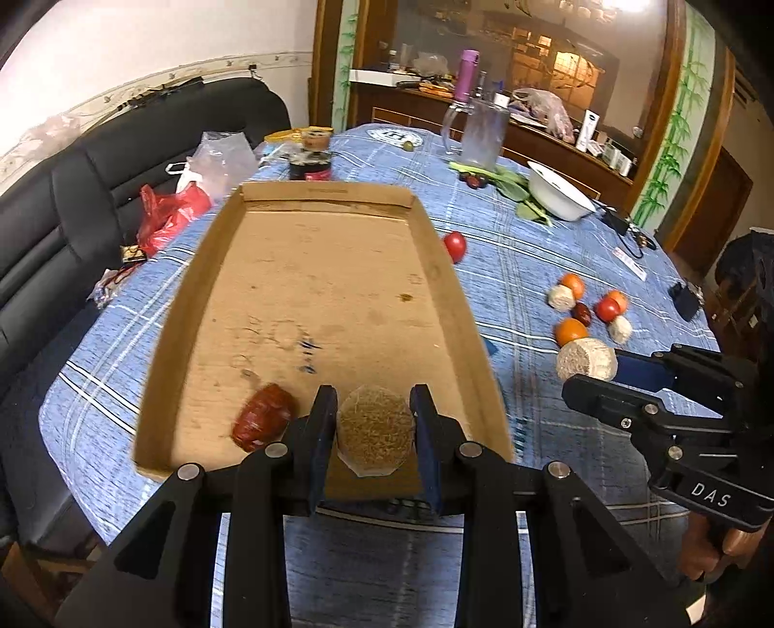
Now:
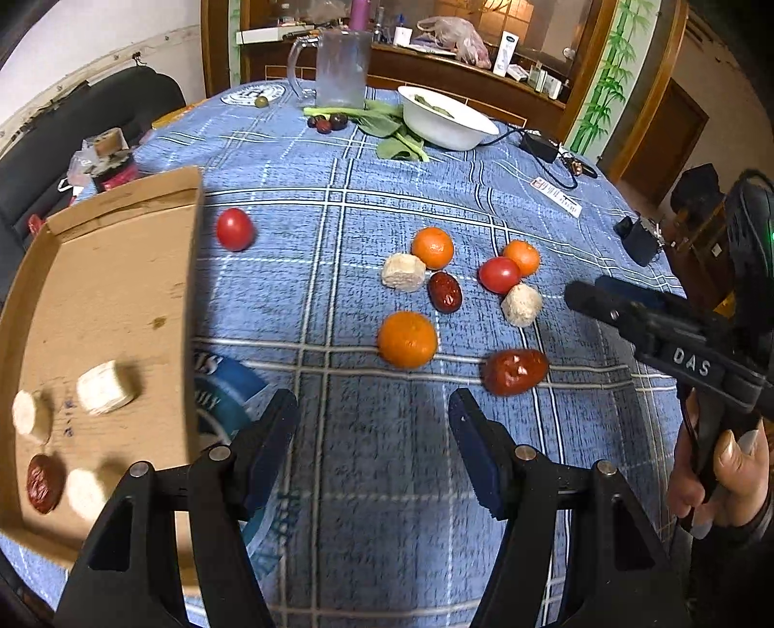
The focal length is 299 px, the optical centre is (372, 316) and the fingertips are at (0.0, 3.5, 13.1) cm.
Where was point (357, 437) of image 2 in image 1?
[553, 388]
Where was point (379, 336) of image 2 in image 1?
[555, 333]
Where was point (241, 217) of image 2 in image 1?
[463, 239]
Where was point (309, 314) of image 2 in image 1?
[513, 313]
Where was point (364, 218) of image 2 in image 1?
[526, 260]
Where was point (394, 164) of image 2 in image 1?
[536, 225]
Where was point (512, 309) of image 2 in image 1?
[616, 331]
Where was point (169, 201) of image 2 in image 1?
[376, 209]
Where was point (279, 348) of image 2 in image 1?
[502, 330]
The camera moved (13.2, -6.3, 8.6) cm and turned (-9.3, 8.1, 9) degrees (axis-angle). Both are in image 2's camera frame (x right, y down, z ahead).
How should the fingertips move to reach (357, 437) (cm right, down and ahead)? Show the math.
In image 1: (553, 388)
Lens distortion: too large to triangulate
Estimated depth ≈ 15.1 cm
Right of the camera ≈ -0.8 cm
Down from the camera ≈ 6.5 cm
From the fingertips = (right, down, depth) - fingertips = (-0.8, 6.5, 15.1) - (0.0, 3.5, 13.1) = (-0.8, 3.0, 2.0) cm
Between the fingers? no
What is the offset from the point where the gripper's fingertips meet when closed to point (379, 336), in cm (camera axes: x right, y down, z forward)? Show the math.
In image 1: (555, 333)
Lens distortion: too large to triangulate
Estimated depth ≈ 17.1 cm
Right of the camera = (x - centre x) · depth / focal length = (379 - 372) · 17.1 / 299 = 0.4 cm
Down from the camera = (y - centre y) · depth / focal length = (336 - 316) · 17.1 / 299 = 1.1 cm
From the fingertips = (right, down, depth) - fingertips = (0.4, 1.1, 17.1) - (0.0, 3.5, 13.1) = (0.4, -2.4, 4.0) cm
Between the fingers? no
